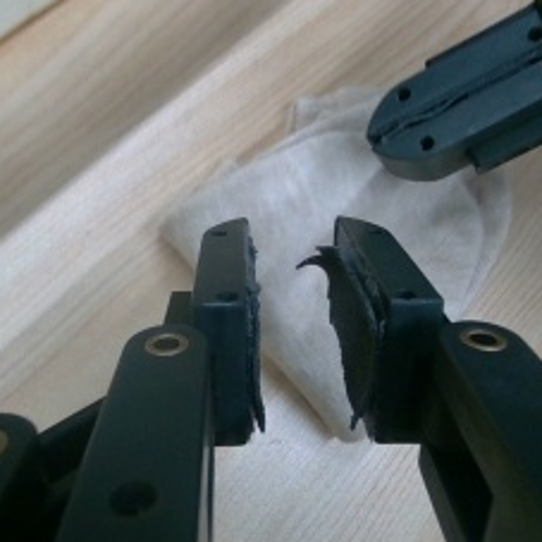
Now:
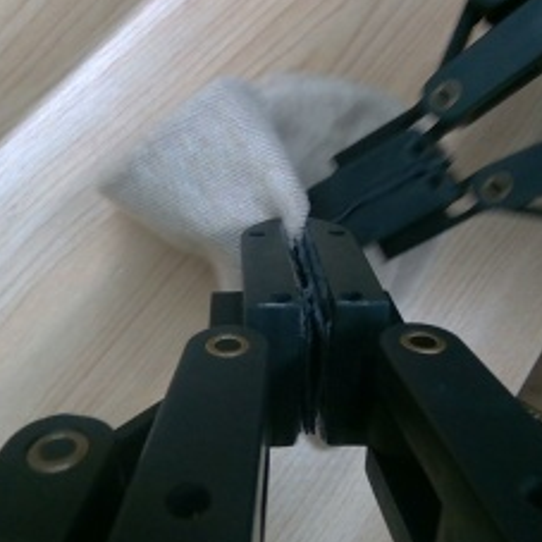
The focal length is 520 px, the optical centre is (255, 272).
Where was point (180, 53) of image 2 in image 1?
[247, 106]
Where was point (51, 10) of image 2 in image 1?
[136, 60]
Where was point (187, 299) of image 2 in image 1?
hidden
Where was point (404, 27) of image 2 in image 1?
hidden
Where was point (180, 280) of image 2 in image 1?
hidden
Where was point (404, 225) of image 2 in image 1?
moved
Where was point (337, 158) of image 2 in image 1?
moved
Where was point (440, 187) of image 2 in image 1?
moved
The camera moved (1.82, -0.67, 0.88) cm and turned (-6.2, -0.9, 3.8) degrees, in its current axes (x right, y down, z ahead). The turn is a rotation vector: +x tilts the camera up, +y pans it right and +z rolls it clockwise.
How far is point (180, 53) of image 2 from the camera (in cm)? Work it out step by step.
In image 1: (247, 106)
Lens distortion: small
Without the rotation = (247, 106) rotated by (6.2, 0.9, -3.8) degrees = (242, 42)
Shift in x = 242 − 180 = 62 px
Pixels from centre = 242 − 255 = -13 px
Depth = (focal length × move right − pixels from centre × move ahead) ÷ shift = (520 × 1.82 − (-13) × 0.88) ÷ 62 = (946.4 − (-11.44)) ÷ 62 = 957.84 ÷ 62 = 15.4 cm
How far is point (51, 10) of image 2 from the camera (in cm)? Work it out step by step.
In image 1: (136, 60)
Lens distortion: small
Without the rotation = (136, 60) rotated by (6.2, 0.9, -3.8) degrees = (122, 1)
Shift in x = 122 − 51 = 71 px
Pixels from centre = 122 − 255 = -133 px
Depth = (focal length × move right − pixels from centre × move ahead) ÷ shift = (520 × 1.82 − (-133) × 0.88) ÷ 71 = (946.4 − (-117.04)) ÷ 71 = 1063.44 ÷ 71 = 15.0 cm
